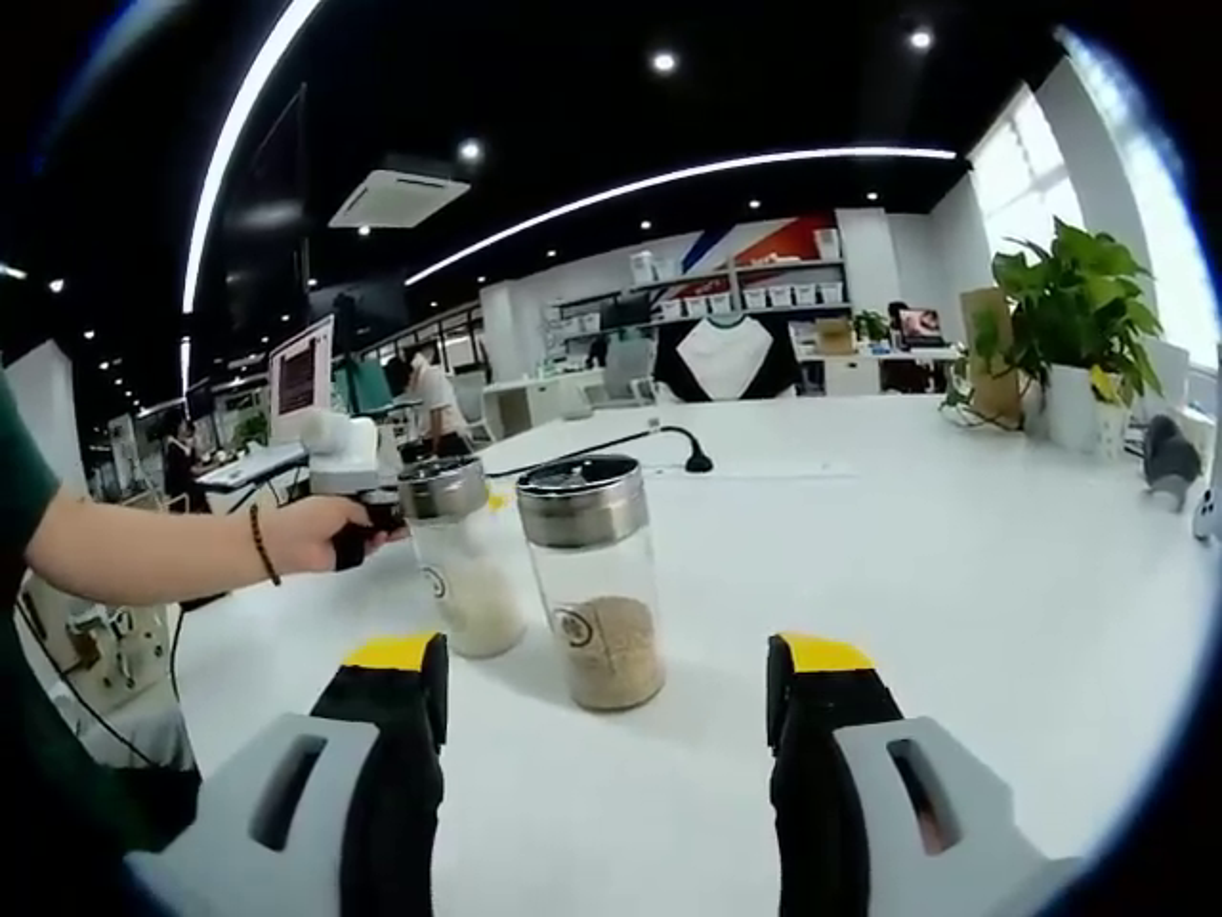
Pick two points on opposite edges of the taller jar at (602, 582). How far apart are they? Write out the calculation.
True size ≈ 4.8 cm
Endpoints: (541, 593), (654, 574)
Apparent size = √((654 - 541)² + (593 - 574)²) = 115 px
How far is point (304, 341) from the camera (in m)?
0.66
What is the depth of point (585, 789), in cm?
12.9
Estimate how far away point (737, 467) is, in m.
0.51
